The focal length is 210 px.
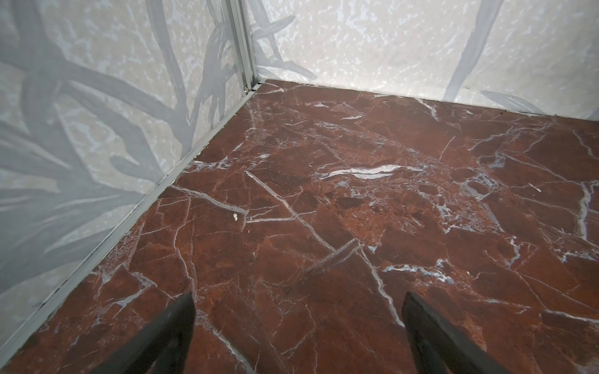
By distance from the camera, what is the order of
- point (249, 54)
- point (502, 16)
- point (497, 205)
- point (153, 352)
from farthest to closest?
point (249, 54) → point (502, 16) → point (497, 205) → point (153, 352)

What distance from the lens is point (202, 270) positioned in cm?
18.6

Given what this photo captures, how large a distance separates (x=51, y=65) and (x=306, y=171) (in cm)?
26.3

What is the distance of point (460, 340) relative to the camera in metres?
0.066

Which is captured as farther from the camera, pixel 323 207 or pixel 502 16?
pixel 502 16

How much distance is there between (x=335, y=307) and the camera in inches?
6.47

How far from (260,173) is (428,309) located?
0.694ft

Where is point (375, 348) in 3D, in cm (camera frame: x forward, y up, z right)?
(14.7, -10.7, 5.4)

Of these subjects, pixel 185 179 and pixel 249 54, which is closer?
pixel 185 179

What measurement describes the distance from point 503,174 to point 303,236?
0.242m

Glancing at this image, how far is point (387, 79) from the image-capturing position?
0.386 m

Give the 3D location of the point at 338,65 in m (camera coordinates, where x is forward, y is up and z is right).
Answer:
(0.399, 0.214, 0.076)

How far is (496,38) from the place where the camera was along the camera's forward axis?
306 mm

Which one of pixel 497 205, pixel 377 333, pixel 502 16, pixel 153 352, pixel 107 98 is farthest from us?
pixel 502 16

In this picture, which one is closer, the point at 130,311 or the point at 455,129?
the point at 130,311

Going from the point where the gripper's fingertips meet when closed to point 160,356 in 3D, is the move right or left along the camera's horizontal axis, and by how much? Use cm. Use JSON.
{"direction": "left", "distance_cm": 4.8}

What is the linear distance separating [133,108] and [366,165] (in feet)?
0.989

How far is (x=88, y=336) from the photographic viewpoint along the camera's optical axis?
0.519ft

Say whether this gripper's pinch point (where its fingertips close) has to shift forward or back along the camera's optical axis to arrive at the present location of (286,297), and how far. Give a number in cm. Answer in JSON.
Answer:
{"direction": "forward", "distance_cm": 7.6}

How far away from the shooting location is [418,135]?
0.292 metres

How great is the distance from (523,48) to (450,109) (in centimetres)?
11.8

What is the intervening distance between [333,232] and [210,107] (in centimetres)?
32.3

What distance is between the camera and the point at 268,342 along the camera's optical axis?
152 mm

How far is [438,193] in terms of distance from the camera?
22.9 centimetres

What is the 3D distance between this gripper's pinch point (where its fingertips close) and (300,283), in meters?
0.086

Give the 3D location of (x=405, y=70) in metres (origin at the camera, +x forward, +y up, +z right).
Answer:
(0.369, 0.191, 0.188)

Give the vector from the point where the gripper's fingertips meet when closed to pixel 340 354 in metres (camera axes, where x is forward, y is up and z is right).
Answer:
(0.052, -0.058, 0.031)
